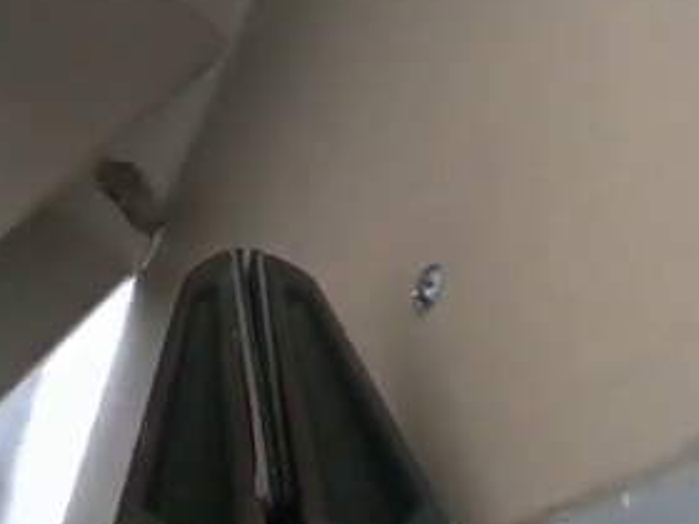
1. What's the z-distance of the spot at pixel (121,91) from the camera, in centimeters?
44.4 cm.
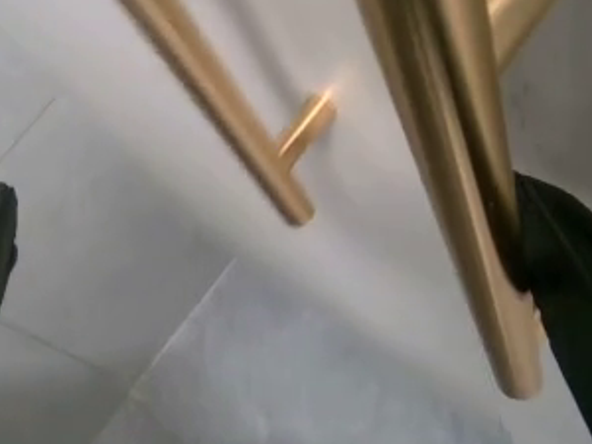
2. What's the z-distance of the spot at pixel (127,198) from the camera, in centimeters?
64.3 cm.
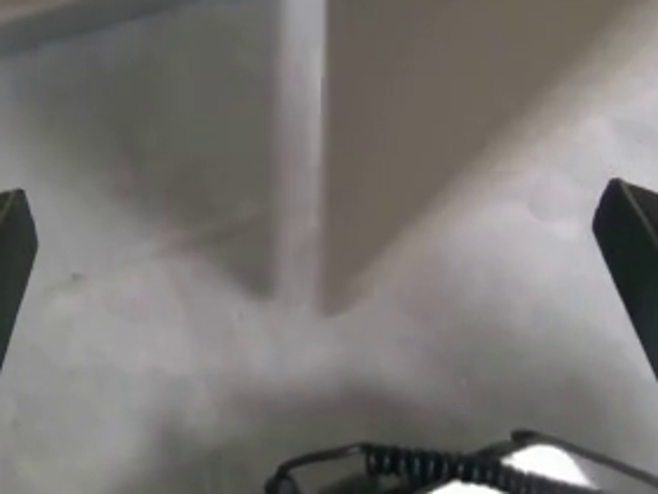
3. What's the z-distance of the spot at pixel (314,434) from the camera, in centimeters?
75.6 cm.
